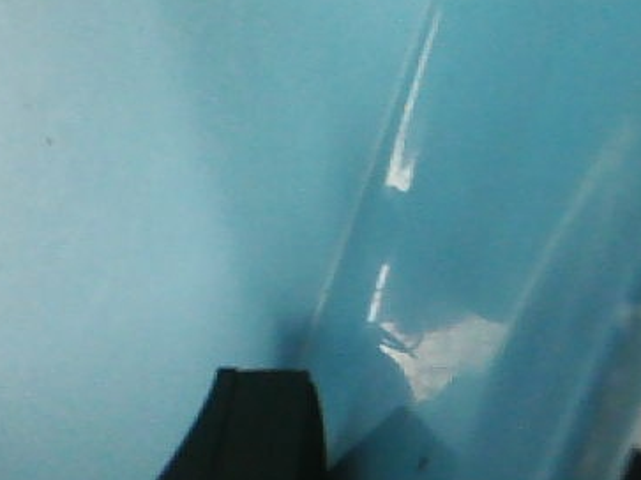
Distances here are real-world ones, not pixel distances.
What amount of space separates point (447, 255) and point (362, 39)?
5.1 cm

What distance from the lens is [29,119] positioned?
0.426 feet

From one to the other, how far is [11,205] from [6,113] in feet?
0.044

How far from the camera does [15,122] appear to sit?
12.9cm

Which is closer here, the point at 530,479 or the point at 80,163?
the point at 530,479

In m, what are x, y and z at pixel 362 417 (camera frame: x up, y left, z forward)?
(-0.021, -0.005, 0.102)

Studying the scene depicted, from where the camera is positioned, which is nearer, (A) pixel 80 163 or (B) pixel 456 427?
(B) pixel 456 427

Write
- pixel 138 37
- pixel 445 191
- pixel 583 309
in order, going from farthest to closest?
pixel 138 37 > pixel 445 191 > pixel 583 309

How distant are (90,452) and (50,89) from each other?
57mm

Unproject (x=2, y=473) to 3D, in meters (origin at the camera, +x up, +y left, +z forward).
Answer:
(-0.036, 0.048, 0.140)

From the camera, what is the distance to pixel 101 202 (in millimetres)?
134

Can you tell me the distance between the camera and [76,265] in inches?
5.33

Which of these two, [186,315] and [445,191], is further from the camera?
[186,315]

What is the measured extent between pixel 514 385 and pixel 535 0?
0.043m

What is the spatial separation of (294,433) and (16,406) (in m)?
0.063

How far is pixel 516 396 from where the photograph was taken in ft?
0.232

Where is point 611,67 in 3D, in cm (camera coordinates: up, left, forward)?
(1.4, -2.4, 7.0)

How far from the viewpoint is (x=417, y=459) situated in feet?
0.276

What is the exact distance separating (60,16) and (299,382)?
0.213 ft

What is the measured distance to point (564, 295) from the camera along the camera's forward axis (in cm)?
6.8

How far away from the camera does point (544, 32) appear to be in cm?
8.6

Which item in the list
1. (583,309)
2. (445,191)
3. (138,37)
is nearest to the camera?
(583,309)

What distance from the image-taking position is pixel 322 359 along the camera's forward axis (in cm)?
13.3
